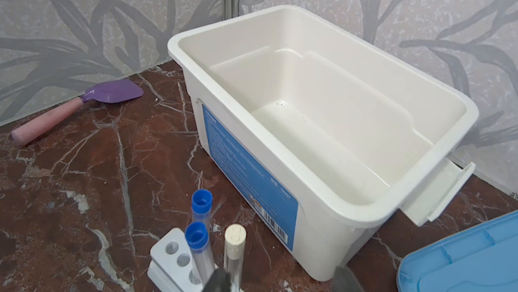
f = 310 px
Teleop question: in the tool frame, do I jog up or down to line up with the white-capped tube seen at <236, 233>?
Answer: Down
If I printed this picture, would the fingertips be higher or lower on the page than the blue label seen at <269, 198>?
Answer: Lower
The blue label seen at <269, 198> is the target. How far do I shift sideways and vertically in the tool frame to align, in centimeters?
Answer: 0.6 cm left, then 15.6 cm down
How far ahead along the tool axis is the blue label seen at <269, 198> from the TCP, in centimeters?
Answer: 20.5 cm
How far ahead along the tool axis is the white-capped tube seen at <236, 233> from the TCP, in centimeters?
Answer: 9.6 cm
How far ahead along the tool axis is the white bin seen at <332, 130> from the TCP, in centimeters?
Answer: 38.3 cm
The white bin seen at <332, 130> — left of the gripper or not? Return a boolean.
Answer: False
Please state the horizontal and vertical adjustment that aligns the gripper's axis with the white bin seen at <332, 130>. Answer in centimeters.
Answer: 9.8 cm right, then 17.9 cm down
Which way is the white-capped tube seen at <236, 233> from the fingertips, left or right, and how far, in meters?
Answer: 0.028 m left
